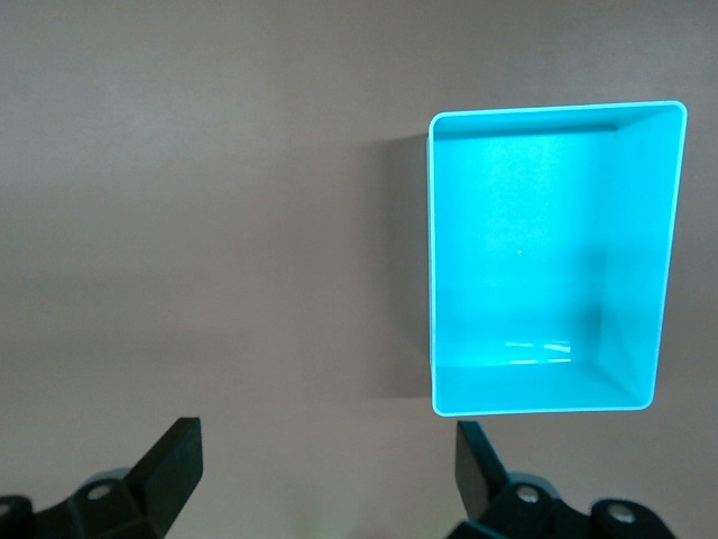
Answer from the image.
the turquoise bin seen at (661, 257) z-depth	0.440 m.
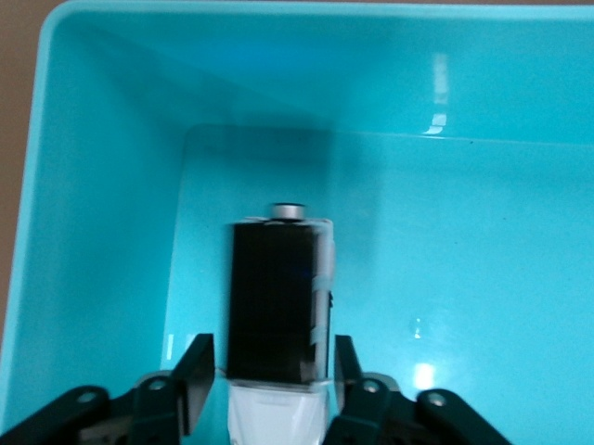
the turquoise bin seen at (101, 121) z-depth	0.152 m.
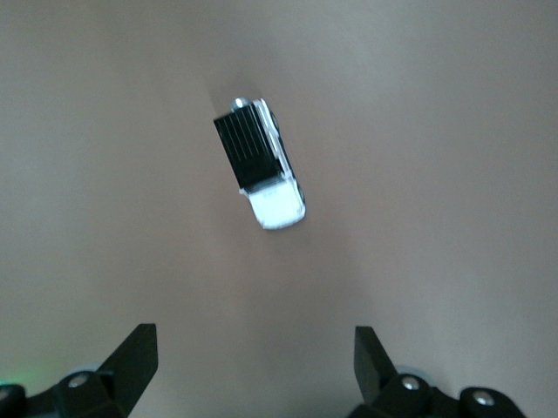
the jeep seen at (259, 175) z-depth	0.311 m.
